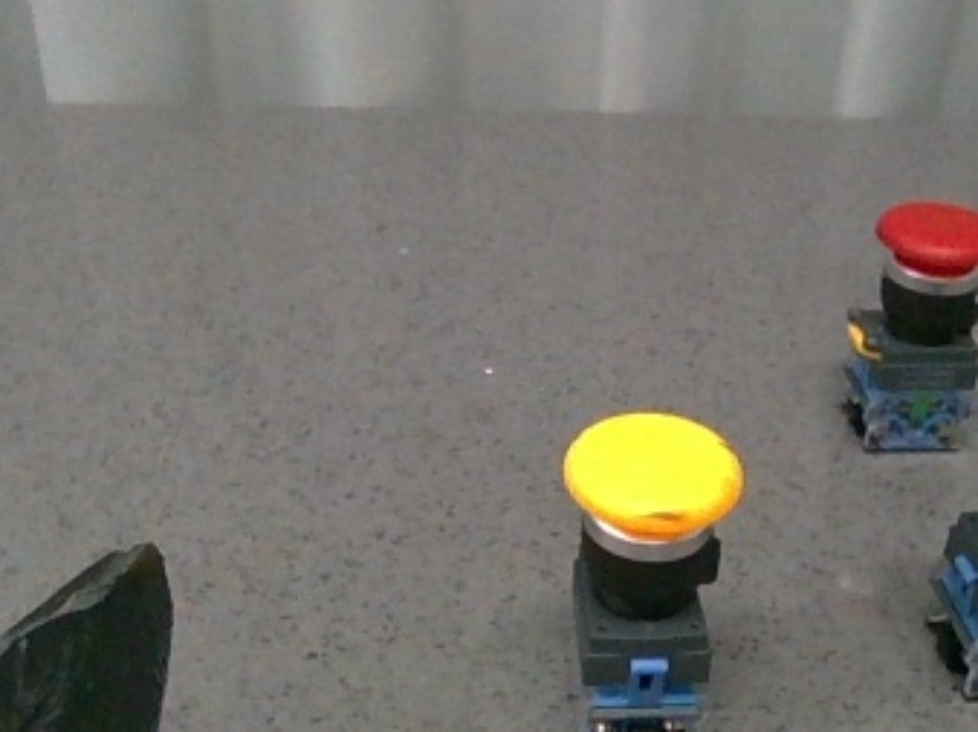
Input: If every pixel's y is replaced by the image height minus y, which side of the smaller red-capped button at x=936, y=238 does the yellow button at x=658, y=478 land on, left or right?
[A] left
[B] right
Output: [A]
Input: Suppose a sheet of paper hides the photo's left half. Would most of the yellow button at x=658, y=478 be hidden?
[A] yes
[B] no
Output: [B]
